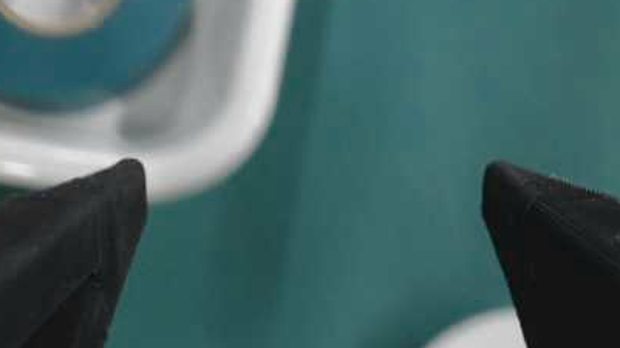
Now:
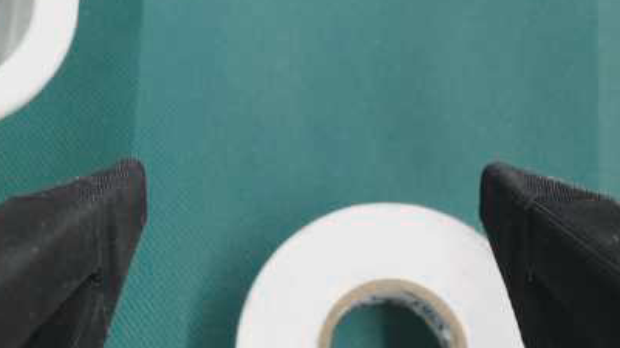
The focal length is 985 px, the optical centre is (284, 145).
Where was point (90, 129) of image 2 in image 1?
[255, 197]
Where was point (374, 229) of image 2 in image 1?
hidden
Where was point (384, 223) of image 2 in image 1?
hidden
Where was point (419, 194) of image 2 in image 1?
hidden
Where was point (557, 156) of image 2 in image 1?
out of view
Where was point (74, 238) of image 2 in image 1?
on the gripper
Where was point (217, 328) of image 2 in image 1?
out of view
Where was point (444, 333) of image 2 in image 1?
out of view
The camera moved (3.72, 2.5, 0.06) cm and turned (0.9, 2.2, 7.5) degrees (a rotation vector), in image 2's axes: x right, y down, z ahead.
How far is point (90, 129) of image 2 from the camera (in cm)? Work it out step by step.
Same point in image 1: (255, 197)
Lens distortion: small
With the camera's turn undone = (255, 197) rotated by (-0.9, -2.2, -7.5) degrees = (225, 218)
Disparity in x = 225 − 90 = 135 px
Pixels from centre = 225 − 284 = -59 px
Depth = (focal length × move right − pixels from centre × move ahead) / disparity = (985 × 3.72 − (-59) × 0.06) / 135 = (3664.2 − (-3.54)) / 135 = 3667.74 / 135 = 27.2 cm
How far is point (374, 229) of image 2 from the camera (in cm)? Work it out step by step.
Same point in image 1: hidden, so can't triangulate
Estimated depth ≈ 24.7 cm
